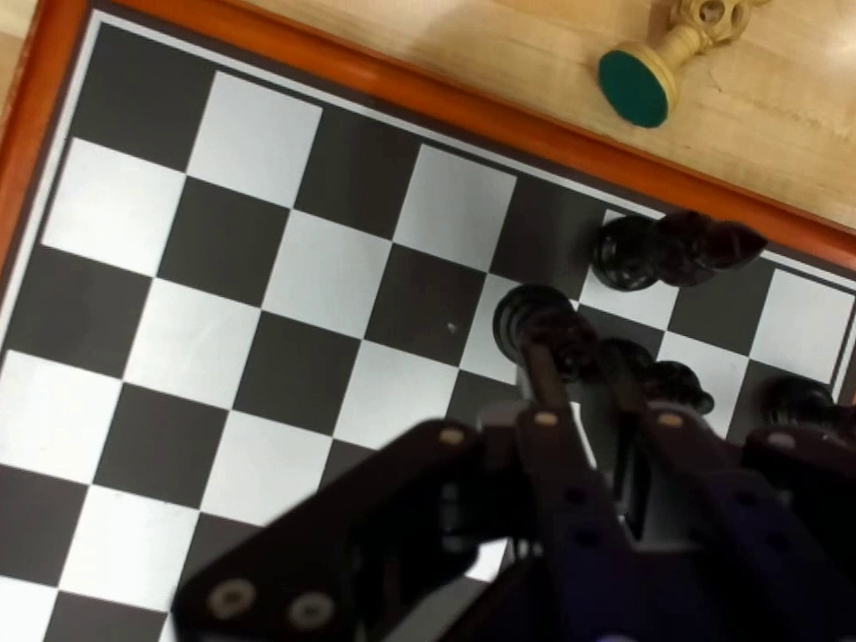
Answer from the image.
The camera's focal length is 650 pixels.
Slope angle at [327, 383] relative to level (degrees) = 1
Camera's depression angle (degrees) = 82
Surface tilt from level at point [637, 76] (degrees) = 83
